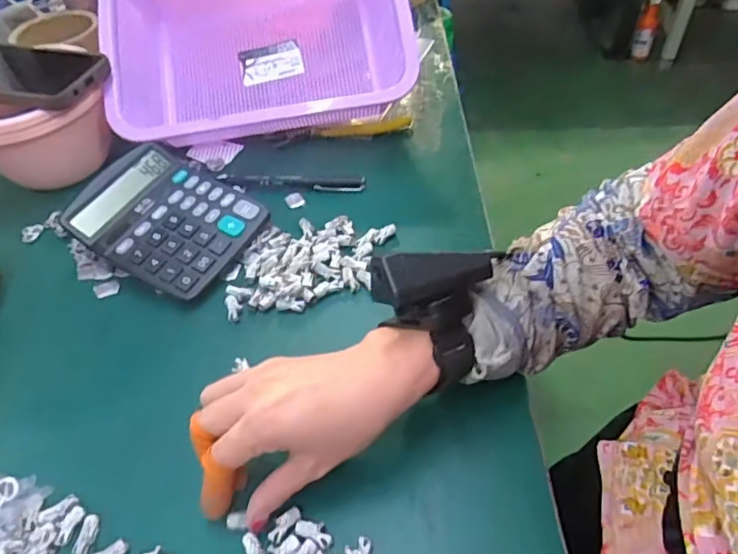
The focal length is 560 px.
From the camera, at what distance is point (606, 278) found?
372 millimetres

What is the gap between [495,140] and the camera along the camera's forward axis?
1.88m

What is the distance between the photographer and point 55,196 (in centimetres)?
57.8

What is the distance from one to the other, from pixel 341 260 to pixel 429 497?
20.5 centimetres

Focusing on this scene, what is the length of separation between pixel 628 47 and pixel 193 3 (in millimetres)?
2101

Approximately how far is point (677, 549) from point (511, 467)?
0.10 m

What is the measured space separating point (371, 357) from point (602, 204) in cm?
19.1

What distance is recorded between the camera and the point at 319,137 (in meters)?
0.61

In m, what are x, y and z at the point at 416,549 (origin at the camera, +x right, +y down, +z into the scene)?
(0.028, 0.160, 0.331)

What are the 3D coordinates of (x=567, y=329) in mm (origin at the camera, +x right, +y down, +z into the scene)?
(132, 35, 375)

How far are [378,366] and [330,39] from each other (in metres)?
0.49

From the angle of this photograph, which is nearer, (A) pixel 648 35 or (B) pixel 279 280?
(B) pixel 279 280

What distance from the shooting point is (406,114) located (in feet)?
2.06

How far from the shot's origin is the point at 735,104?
0.30 m

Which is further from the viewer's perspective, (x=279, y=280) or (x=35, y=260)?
(x=35, y=260)

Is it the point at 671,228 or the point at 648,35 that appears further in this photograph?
the point at 648,35

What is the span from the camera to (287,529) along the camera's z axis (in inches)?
13.04

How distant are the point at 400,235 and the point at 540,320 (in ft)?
0.56

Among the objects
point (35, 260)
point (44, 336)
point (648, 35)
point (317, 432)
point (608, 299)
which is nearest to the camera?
point (317, 432)

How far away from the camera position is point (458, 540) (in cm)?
33.4

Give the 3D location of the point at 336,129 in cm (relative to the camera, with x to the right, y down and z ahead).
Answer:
(-3.5, -16.0, 60.8)

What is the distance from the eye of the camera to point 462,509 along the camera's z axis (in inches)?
13.65

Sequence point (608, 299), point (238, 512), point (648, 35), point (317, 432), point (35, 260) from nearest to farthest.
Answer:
point (317, 432) < point (238, 512) < point (608, 299) < point (35, 260) < point (648, 35)
